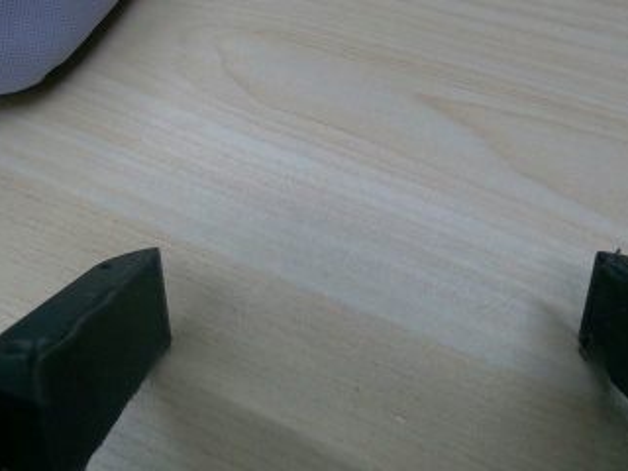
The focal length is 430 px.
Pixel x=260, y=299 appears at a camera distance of four inches.
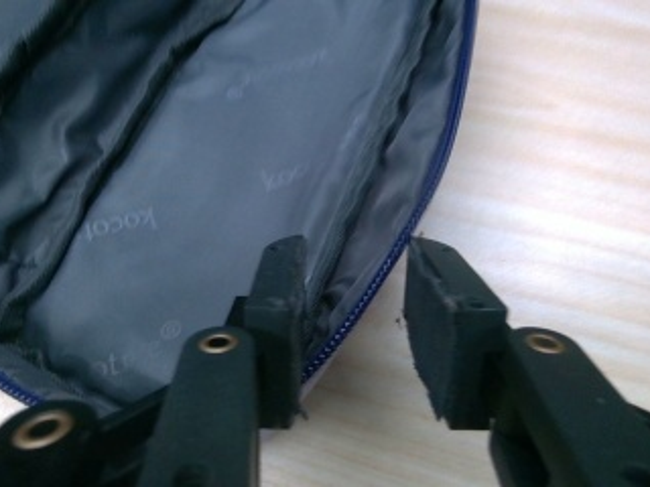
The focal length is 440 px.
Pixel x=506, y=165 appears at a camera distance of six inches.
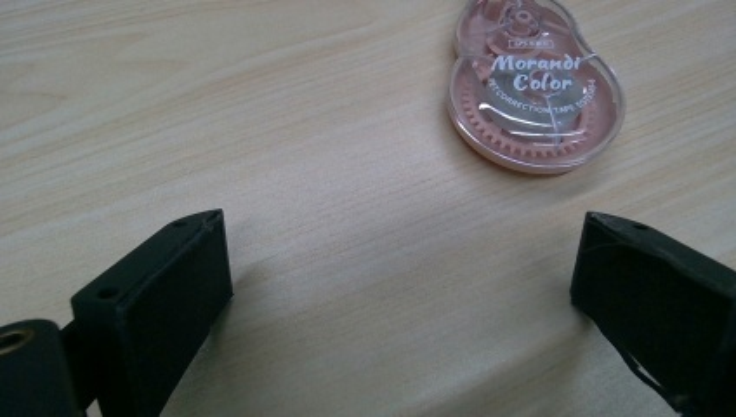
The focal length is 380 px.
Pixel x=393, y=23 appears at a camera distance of six inches.
